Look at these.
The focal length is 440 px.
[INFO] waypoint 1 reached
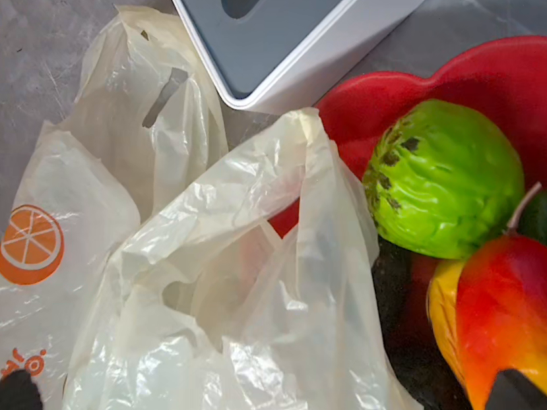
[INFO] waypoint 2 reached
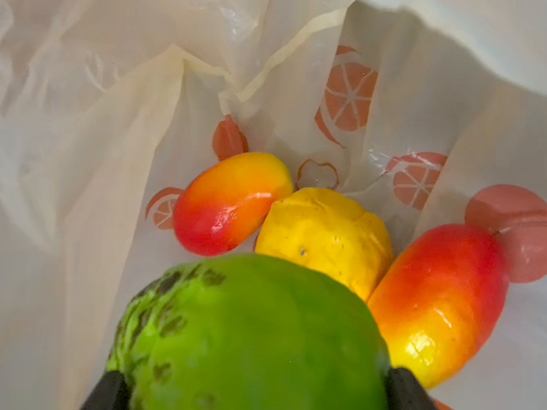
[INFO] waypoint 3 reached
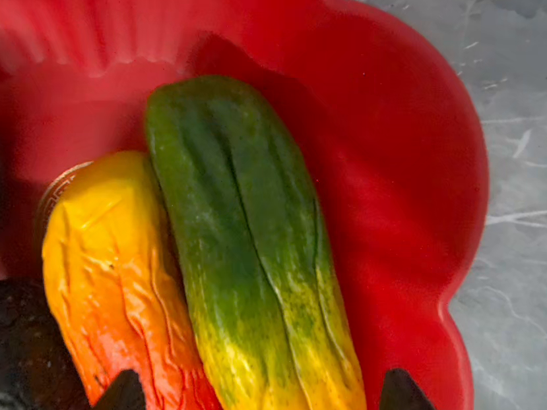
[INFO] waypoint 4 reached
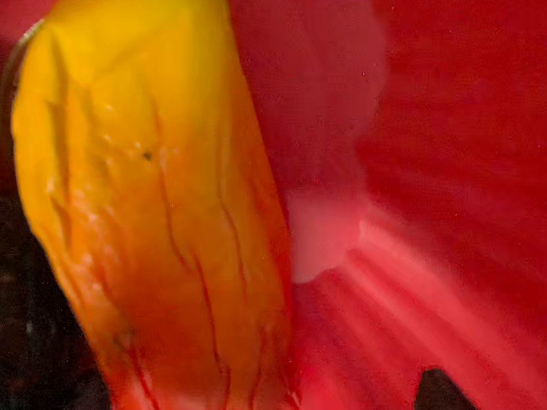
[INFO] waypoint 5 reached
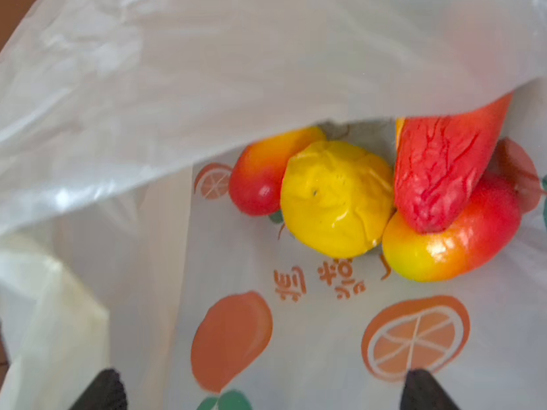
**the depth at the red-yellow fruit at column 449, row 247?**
23.8 cm

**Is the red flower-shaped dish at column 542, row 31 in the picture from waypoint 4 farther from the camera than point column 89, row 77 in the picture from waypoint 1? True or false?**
false

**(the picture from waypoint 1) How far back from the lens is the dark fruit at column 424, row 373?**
22.4 cm

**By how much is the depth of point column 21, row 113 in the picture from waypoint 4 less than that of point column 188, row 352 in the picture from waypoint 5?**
20.5 cm

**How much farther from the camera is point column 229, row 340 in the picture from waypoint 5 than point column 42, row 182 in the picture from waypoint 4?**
20.1 cm

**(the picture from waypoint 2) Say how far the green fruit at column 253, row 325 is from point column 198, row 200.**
19.0 cm

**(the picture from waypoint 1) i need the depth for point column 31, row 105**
52.9 cm

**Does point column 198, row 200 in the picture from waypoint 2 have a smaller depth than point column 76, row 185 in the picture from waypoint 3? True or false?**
false

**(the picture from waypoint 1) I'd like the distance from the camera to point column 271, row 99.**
26.2 cm

